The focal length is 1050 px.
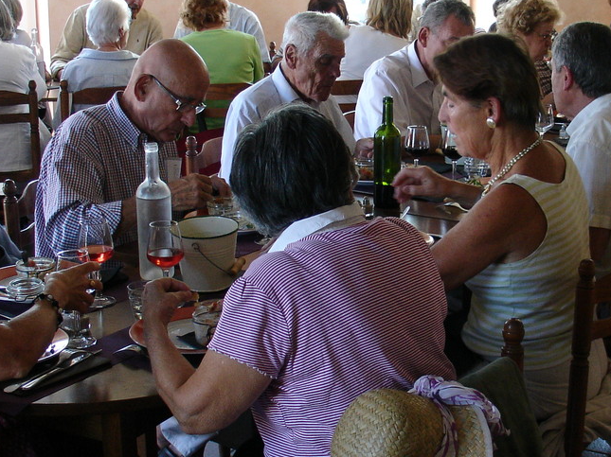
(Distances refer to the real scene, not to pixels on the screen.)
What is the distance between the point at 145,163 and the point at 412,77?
171 centimetres

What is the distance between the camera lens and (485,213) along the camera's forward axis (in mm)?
2278

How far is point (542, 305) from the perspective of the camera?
234 cm

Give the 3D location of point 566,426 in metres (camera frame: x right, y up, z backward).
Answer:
(0.59, -0.45, -2.32)

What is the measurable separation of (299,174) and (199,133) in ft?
10.1

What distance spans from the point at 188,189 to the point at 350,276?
1215mm

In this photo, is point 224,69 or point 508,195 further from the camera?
point 224,69

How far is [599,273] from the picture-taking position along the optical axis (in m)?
2.94

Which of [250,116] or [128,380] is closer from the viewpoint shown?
[128,380]

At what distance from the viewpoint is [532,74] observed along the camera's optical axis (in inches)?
98.8

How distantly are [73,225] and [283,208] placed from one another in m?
1.11

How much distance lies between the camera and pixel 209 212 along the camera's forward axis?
2.93 m

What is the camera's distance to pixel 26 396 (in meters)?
1.81

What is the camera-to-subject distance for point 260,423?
6.00 ft

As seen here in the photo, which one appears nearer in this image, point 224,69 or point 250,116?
point 250,116

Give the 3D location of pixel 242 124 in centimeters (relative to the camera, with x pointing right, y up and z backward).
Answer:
(-21, 35, -360)

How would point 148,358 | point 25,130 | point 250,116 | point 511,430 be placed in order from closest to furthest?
point 511,430
point 148,358
point 250,116
point 25,130

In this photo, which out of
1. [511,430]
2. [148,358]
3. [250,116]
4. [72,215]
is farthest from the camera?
[250,116]

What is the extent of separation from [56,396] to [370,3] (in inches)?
173

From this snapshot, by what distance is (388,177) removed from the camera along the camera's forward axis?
3.32 meters

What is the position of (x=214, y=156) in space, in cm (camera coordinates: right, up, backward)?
(-36, 29, -425)

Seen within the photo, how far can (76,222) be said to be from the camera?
2.77 m

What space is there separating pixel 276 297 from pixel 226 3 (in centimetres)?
461
